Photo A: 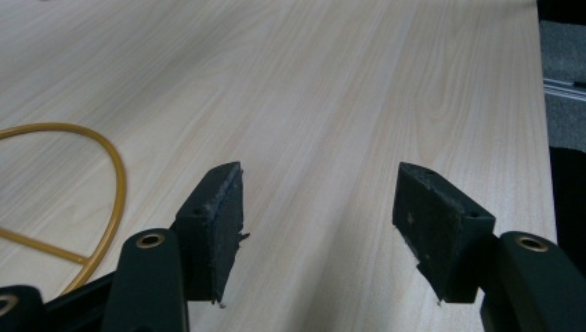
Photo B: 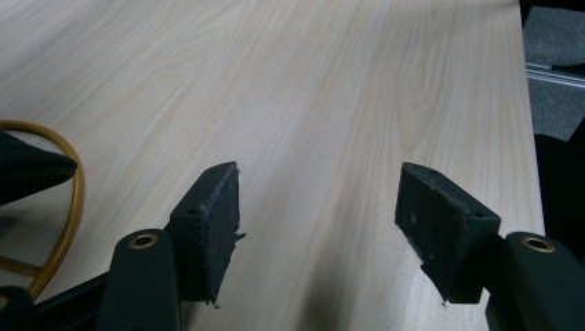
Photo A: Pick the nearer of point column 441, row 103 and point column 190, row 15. Point column 441, row 103.
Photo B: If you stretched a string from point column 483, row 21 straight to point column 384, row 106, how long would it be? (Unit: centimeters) About 13.7 cm.
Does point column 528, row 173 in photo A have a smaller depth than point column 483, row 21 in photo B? Yes.
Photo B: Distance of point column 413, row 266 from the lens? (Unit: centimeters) About 14.1 cm.
